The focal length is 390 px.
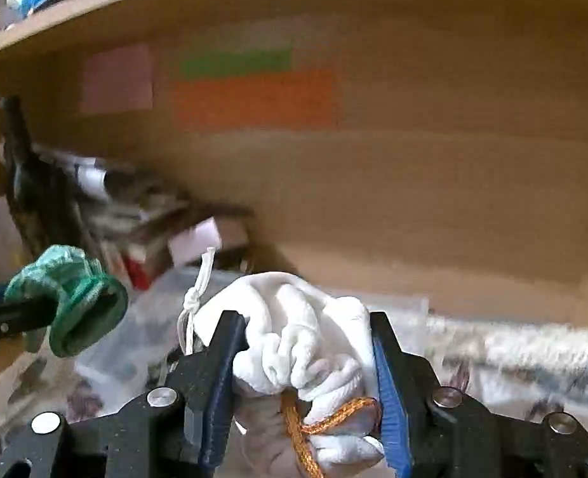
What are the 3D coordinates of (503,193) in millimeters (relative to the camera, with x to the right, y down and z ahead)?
(221, -47, 370)

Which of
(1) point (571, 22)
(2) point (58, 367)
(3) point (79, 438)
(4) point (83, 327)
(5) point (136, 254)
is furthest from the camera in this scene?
(5) point (136, 254)

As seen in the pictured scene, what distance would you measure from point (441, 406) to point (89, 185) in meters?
0.424

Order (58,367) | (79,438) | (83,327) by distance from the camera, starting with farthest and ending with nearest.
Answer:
1. (58,367)
2. (83,327)
3. (79,438)

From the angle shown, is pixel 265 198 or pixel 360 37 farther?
pixel 265 198

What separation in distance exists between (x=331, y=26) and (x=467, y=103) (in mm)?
158

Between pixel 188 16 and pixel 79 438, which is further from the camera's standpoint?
pixel 188 16

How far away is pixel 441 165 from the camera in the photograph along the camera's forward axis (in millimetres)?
383

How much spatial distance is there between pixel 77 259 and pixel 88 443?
0.175m

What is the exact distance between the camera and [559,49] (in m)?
0.283

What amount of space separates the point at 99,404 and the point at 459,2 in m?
0.501

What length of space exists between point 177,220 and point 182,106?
14.2 centimetres

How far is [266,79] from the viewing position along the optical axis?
0.406m

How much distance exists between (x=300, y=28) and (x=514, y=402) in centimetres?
41.1

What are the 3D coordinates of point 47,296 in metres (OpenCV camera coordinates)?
(-0.143, 0.034, 0.194)

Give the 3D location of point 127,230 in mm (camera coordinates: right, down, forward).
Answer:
(-185, -9, 410)

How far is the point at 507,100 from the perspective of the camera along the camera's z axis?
12.93 inches

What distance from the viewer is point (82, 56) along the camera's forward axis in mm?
467

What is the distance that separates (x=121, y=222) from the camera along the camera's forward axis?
41.2 cm

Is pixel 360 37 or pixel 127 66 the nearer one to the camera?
pixel 360 37

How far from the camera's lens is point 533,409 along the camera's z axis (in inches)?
10.05

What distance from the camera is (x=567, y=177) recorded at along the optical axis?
1.094 ft

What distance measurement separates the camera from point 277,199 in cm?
46.6
